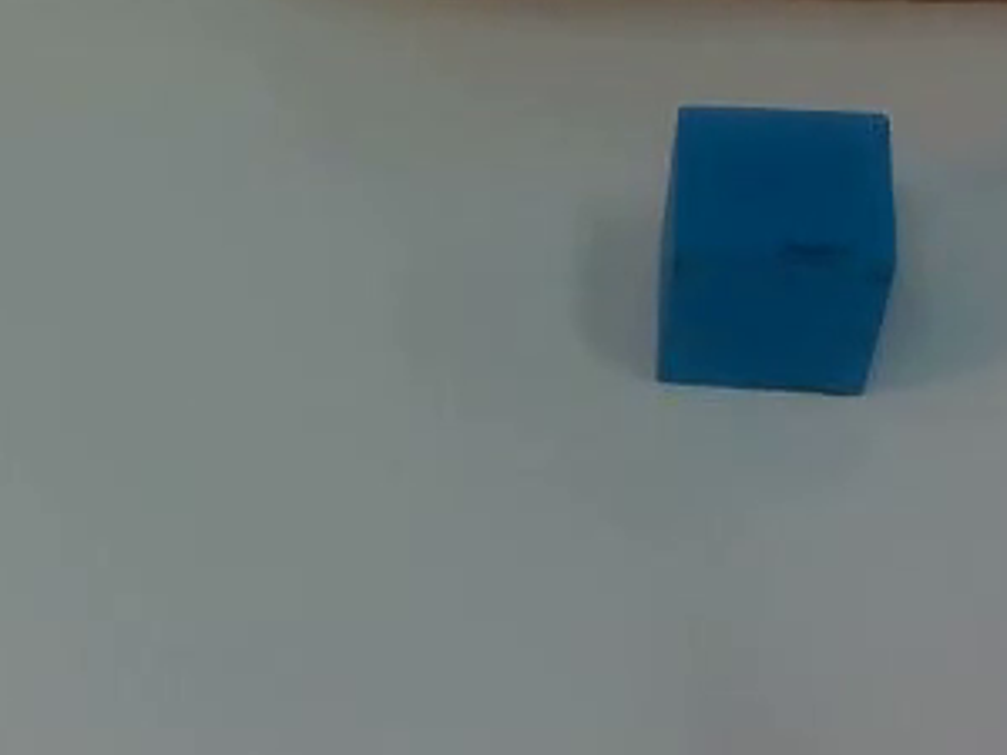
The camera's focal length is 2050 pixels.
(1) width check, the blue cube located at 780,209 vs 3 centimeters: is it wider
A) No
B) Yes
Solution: B) Yes
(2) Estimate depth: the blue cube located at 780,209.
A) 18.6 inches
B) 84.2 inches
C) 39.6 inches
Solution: A) 18.6 inches
